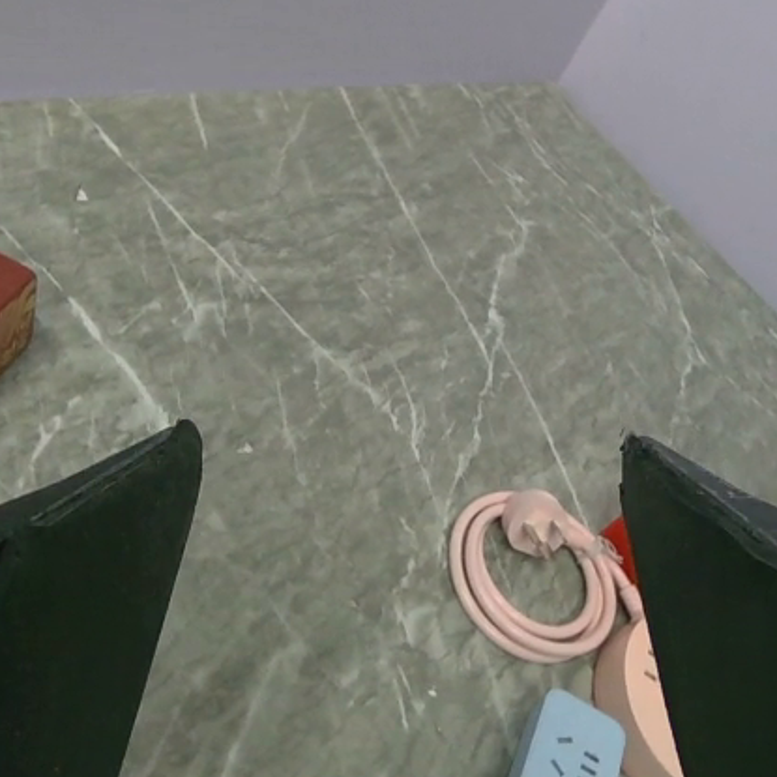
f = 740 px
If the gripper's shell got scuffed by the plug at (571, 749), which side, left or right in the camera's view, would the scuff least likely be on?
Left.
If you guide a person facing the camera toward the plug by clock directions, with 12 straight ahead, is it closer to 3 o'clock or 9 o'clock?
9 o'clock.
